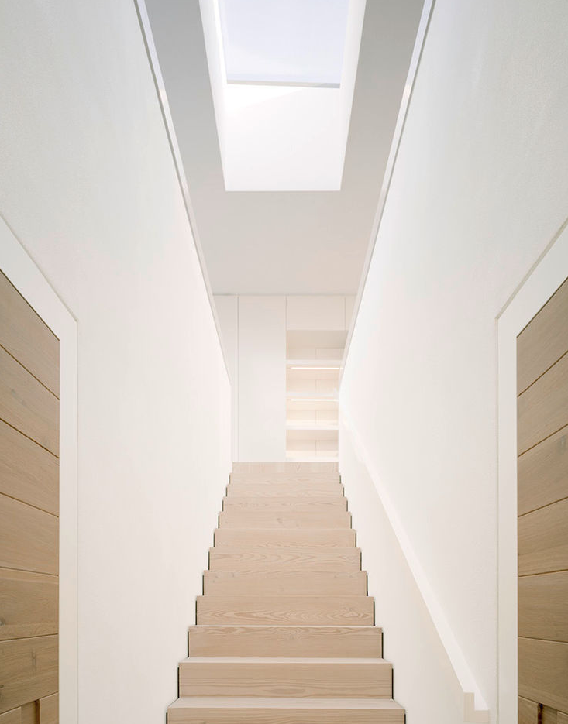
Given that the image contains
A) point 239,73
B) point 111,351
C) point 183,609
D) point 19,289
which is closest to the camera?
point 19,289

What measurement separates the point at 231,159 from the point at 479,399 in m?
4.81

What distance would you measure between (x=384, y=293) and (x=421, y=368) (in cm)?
103

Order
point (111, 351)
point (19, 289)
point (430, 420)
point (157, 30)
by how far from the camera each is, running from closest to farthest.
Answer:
1. point (19, 289)
2. point (111, 351)
3. point (430, 420)
4. point (157, 30)

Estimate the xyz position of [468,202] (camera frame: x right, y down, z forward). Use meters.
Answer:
(0.52, -0.45, 2.32)

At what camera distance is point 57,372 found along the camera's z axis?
1772mm

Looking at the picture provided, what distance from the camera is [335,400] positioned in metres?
9.36

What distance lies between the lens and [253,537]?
15.0 feet

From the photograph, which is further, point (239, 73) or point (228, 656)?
point (239, 73)

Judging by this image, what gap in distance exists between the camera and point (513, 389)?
1.91m

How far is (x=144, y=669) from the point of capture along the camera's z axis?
8.83 ft

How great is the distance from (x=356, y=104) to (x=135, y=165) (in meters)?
2.79

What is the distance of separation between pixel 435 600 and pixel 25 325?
1.67m

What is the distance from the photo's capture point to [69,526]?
182cm

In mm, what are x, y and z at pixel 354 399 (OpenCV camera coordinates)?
(444, 234, 5144)

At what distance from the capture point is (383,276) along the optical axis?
4.00 m

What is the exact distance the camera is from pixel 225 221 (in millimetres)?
6953

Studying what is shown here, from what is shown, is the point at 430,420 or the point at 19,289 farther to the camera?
the point at 430,420

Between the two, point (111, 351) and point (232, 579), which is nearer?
point (111, 351)

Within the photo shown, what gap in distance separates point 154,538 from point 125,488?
576 mm

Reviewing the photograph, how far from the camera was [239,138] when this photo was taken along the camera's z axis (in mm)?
6654

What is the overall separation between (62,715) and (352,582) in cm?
250

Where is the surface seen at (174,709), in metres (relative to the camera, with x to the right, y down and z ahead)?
(-0.42, 1.33, 3.12)
